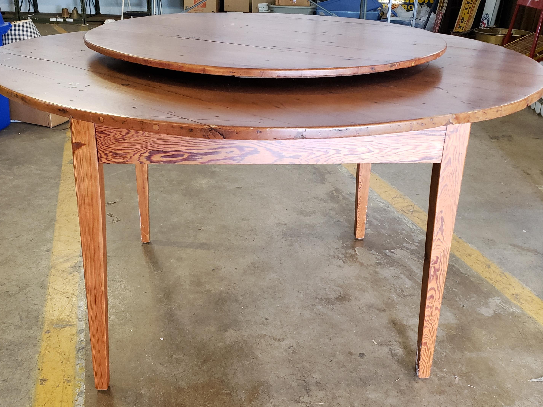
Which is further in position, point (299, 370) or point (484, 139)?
point (484, 139)

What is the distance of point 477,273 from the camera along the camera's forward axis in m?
2.11

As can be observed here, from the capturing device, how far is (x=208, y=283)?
6.53 ft

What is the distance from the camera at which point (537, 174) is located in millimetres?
3071

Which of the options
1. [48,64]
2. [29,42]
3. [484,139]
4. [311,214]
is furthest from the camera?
[484,139]

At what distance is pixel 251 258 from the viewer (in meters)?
2.16

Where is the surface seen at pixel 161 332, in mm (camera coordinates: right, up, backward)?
(-397, -463, -1721)

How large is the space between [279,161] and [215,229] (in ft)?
4.31

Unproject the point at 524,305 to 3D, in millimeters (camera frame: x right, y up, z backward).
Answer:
(1004, -406, -1920)

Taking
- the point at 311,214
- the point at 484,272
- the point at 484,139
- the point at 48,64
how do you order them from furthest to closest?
the point at 484,139
the point at 311,214
the point at 484,272
the point at 48,64

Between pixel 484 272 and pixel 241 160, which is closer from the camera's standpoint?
pixel 241 160

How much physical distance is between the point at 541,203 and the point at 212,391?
7.16 ft

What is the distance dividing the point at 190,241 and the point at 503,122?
3038mm

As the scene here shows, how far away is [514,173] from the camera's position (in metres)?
3.08

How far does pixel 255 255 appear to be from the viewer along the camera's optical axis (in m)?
2.18

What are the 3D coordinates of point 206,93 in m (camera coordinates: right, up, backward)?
(-0.16, 0.27, -1.18)

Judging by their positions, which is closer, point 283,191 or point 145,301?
point 145,301

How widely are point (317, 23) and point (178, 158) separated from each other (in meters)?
1.17

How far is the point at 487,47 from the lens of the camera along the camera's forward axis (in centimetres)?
175

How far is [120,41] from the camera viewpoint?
1.46 m

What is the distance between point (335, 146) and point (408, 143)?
0.64 feet

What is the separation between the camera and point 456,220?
8.28 ft

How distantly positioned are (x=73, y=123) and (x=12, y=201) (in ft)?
5.68
